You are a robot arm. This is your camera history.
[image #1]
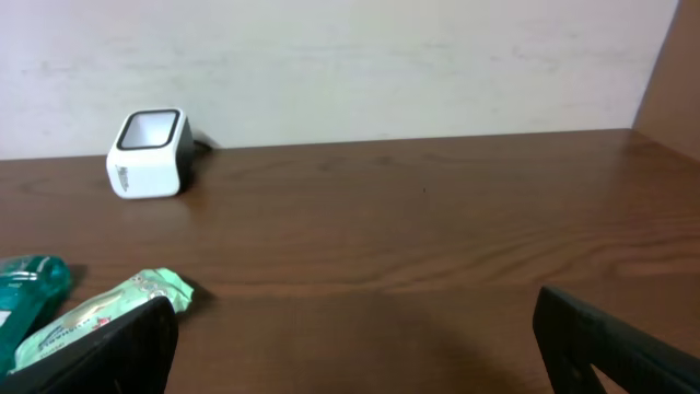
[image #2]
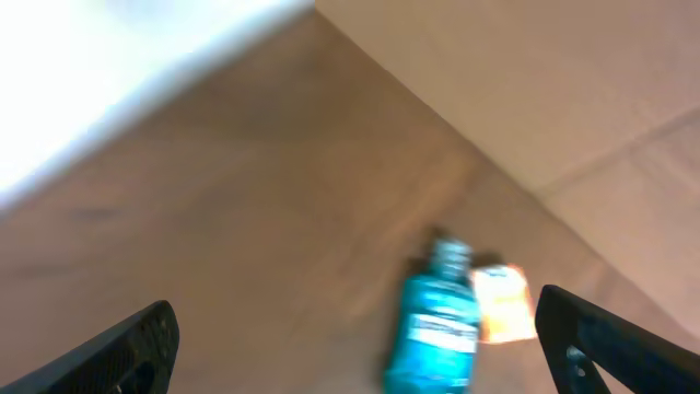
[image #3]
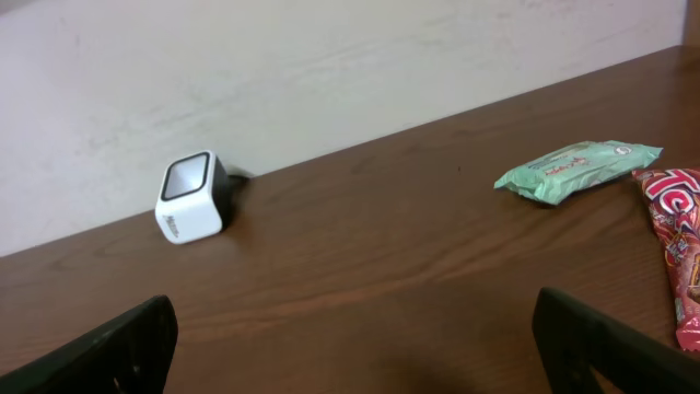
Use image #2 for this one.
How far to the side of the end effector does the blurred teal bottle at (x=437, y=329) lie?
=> Right: 3.4 inches
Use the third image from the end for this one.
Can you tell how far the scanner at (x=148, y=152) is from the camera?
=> 17.2 inches
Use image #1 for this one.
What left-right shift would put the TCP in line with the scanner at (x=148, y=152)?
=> Left: 9.8 inches
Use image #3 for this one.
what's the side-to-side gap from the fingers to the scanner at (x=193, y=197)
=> Left: 8.1 inches
